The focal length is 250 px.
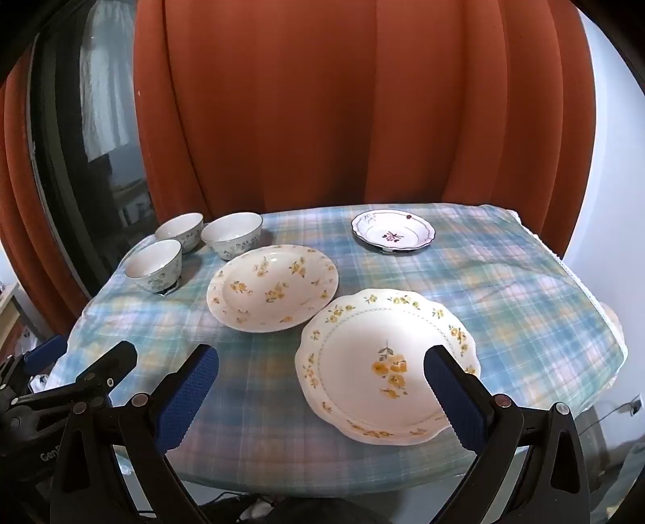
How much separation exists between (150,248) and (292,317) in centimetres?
34.9

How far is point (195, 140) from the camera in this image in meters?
0.482

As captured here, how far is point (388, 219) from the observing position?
21.69 inches

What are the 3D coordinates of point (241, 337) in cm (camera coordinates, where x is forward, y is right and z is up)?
(33.0, -11.2, -8.6)

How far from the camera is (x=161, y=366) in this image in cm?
28.6

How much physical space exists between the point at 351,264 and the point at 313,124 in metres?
0.342

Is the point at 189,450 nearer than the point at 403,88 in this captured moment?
Yes

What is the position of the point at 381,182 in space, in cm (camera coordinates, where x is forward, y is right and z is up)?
(59.0, 15.3, 23.9)

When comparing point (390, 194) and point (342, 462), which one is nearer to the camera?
point (342, 462)

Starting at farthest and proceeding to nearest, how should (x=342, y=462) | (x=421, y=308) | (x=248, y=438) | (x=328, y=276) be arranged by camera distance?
1. (x=328, y=276)
2. (x=421, y=308)
3. (x=248, y=438)
4. (x=342, y=462)

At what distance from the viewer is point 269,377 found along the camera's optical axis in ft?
0.916

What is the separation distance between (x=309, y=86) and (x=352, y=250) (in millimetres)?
382

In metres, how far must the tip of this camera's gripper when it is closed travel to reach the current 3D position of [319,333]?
0.174

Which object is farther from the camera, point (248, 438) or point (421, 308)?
point (421, 308)

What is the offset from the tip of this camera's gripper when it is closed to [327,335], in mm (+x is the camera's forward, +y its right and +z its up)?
(175, 8, -38)

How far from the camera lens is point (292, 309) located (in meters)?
0.354

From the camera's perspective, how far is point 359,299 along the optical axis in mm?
336

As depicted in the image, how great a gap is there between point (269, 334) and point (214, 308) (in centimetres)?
8.8

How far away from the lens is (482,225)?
55.6 centimetres

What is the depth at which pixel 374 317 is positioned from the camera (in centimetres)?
33.0

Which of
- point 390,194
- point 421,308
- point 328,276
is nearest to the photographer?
point 421,308

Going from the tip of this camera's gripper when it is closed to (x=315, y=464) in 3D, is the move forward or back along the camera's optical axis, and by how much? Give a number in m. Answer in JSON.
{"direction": "forward", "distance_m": 0.065}

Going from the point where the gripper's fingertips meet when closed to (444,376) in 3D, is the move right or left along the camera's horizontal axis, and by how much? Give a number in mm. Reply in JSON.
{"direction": "right", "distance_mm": 49}

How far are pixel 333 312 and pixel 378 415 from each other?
14.3 cm

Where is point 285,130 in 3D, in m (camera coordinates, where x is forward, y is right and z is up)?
(0.505, -0.082, 0.339)

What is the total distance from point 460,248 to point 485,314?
0.193m

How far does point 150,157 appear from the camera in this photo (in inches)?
20.25
